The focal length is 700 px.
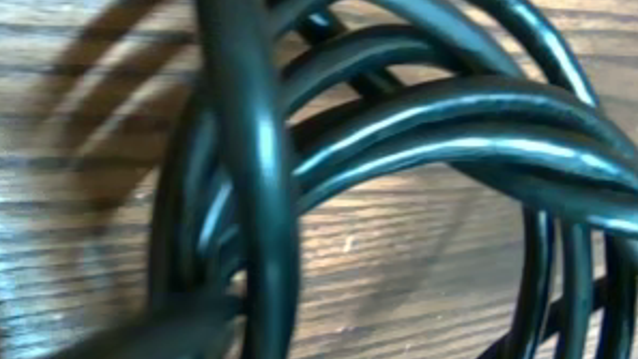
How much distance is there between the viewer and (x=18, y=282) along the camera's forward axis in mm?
90

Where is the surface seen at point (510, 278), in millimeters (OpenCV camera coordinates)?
(43, 23, 167)

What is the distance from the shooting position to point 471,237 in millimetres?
151

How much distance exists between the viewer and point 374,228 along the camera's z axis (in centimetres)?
13.1

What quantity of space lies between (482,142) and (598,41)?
0.07 metres

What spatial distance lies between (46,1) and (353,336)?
3.54 inches

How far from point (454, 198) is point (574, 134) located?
1.94 inches

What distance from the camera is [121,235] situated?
98 mm

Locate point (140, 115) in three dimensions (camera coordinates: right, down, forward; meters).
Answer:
(-0.024, -0.009, 0.092)

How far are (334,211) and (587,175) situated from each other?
0.04m

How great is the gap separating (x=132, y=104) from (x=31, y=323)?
3.5 centimetres

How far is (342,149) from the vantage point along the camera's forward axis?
0.08m

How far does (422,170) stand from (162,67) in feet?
0.19

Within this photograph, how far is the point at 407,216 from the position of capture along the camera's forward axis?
13.5cm

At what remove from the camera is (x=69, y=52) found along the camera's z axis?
83 millimetres

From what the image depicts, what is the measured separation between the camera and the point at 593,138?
0.314ft

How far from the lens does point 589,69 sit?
151 mm

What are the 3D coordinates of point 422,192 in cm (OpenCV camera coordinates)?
(1.9, 0.3, 13.5)
